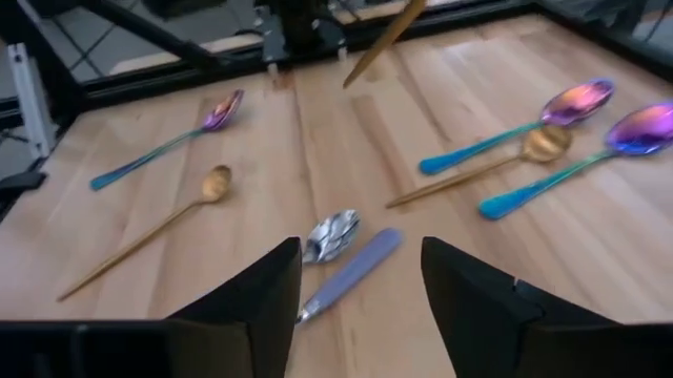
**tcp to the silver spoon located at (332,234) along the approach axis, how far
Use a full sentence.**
The forward distance from the fingertips along the gripper's pointing direction to the silver spoon located at (332,234) is 0.140 m.

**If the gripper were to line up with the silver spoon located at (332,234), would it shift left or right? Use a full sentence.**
Compared with the jaws, the silver spoon located at (332,234) is off to the left.

